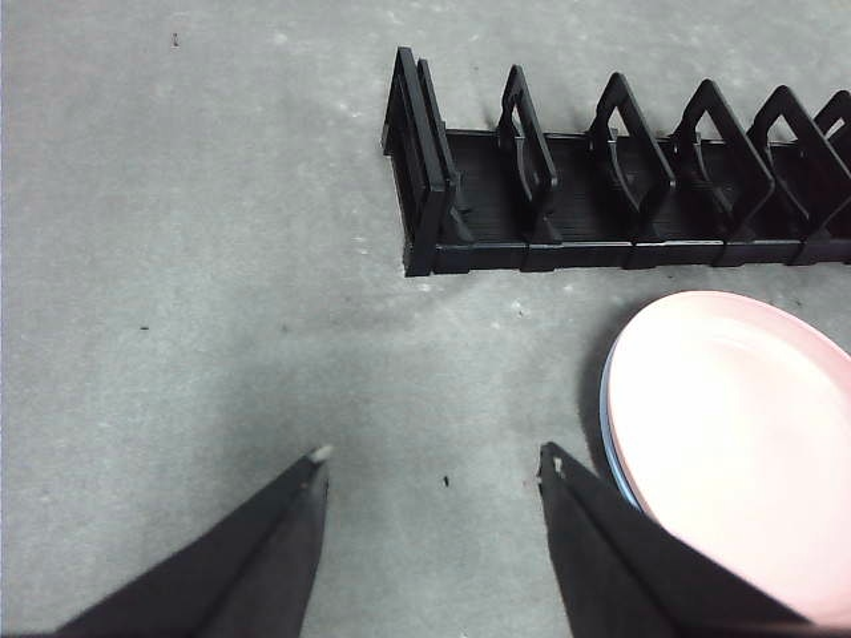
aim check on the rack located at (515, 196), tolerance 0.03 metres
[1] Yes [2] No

[2]

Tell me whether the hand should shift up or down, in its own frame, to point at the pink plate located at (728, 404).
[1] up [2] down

[2]

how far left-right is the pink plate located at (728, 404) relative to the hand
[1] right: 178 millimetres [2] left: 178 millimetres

[1]

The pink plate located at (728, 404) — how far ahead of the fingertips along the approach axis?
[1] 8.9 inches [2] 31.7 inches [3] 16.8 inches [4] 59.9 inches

[1]

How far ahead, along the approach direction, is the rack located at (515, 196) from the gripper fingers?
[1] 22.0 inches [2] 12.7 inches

[2]

